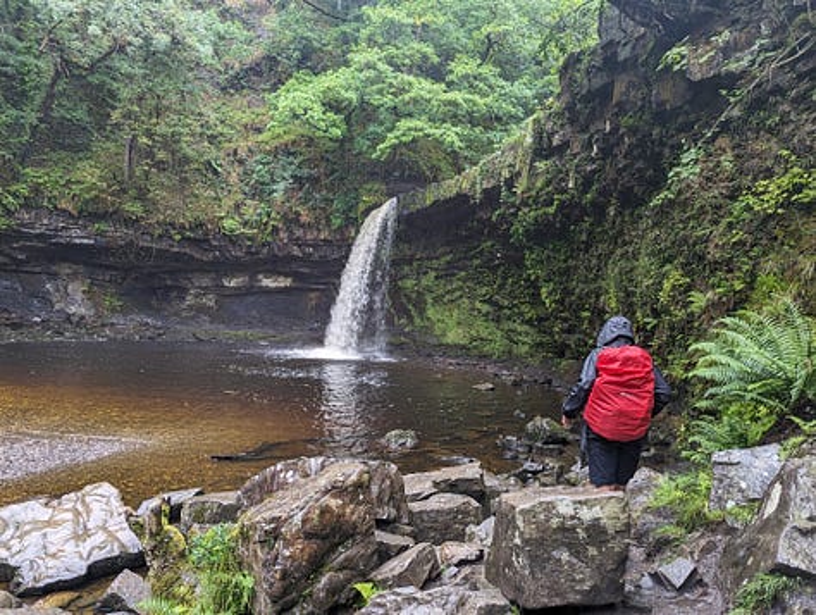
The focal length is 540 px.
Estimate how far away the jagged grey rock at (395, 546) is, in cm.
373.4
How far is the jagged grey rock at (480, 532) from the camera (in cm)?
413.3
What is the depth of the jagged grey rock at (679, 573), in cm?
303.7
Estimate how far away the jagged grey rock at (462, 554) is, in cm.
353.7
